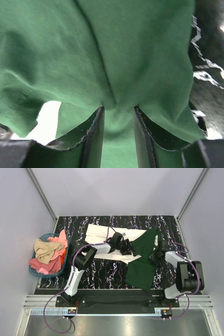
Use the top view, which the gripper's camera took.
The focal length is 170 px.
How much farther forward along the tool axis is the green shirt at (x=123, y=49) than the fingertips?
0.8 inches
